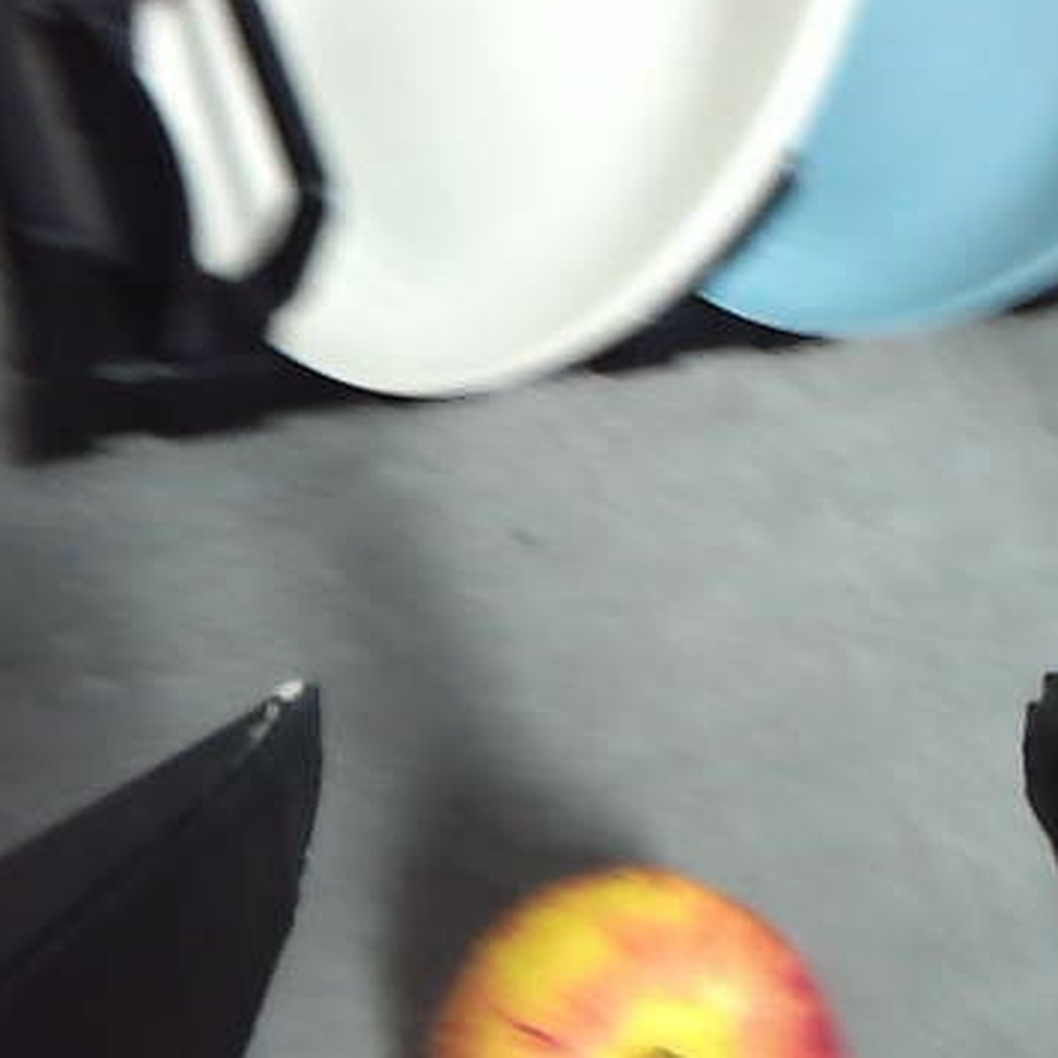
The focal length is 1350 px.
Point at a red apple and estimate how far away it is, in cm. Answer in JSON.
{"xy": [642, 1032], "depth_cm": 22.9}
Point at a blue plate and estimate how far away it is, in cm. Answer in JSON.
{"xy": [1044, 67], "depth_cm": 34.7}
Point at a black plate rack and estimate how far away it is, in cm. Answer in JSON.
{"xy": [64, 183], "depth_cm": 25.1}
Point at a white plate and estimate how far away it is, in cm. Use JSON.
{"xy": [570, 34], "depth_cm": 30.7}
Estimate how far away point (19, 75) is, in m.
0.257
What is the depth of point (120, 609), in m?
0.294
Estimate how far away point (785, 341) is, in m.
0.417
